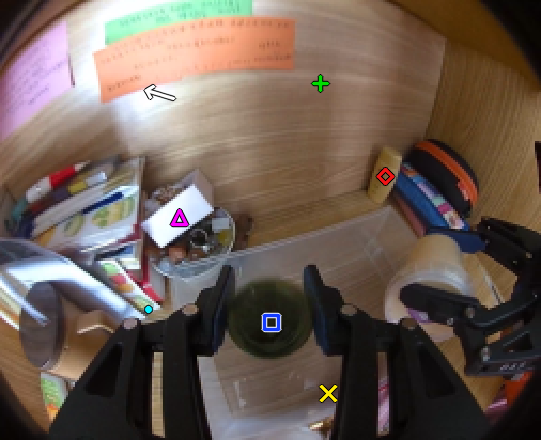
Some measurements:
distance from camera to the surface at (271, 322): 8cm
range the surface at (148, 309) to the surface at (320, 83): 35cm
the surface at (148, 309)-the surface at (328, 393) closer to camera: The surface at (328, 393)
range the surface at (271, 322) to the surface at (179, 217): 14cm
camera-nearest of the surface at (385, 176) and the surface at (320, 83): The surface at (320, 83)
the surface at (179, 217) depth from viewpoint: 18cm
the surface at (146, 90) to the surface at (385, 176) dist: 36cm
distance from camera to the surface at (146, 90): 15cm
